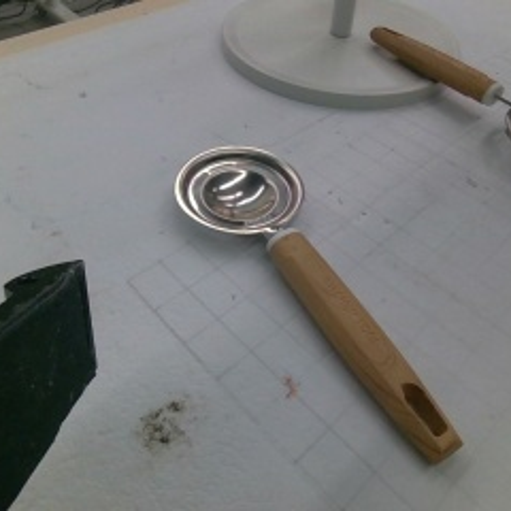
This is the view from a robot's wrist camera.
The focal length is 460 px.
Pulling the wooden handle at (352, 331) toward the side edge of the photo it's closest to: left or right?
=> right
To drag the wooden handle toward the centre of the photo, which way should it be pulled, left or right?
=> left
